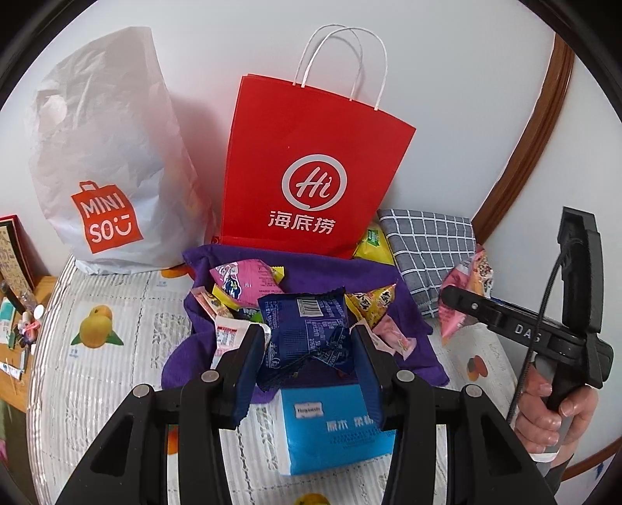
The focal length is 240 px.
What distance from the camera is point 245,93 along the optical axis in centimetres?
19.0

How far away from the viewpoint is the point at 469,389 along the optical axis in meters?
0.063

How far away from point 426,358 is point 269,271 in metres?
0.258

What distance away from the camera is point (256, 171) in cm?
26.3

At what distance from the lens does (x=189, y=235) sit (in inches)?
11.73

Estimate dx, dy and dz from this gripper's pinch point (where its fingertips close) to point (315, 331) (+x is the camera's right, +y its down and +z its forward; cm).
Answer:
(0.4, -0.5, -1.9)

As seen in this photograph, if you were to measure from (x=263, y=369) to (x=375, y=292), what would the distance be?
0.887ft

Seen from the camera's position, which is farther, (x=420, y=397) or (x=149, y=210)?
(x=149, y=210)

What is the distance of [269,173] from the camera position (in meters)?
0.269

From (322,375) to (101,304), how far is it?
1.035 feet

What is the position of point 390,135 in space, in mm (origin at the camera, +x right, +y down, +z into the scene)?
(106, -170, 254)

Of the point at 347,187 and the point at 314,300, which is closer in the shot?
the point at 314,300

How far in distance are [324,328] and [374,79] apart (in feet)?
1.266

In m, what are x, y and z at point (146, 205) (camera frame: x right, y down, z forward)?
(-0.177, -0.071, 0.216)

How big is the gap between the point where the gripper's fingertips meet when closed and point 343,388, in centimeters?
12.4

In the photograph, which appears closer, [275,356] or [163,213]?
[275,356]

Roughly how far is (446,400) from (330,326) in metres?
0.066

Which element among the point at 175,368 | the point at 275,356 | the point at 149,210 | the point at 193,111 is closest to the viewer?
the point at 275,356

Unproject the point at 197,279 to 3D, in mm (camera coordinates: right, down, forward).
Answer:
(-140, 12, 285)

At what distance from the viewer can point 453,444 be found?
0.171 ft

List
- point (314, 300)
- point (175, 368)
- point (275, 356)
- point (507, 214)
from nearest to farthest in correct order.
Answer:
point (275, 356) < point (314, 300) < point (175, 368) < point (507, 214)

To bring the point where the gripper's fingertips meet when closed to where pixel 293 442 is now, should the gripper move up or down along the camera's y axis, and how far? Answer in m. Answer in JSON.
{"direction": "down", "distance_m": 0.114}

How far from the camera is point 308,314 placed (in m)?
0.119

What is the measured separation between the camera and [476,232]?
589mm

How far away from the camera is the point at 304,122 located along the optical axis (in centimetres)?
22.8

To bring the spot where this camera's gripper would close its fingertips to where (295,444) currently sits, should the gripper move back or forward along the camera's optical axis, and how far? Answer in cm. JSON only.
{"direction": "forward", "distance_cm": 3.5}

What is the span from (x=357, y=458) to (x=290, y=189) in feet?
1.019
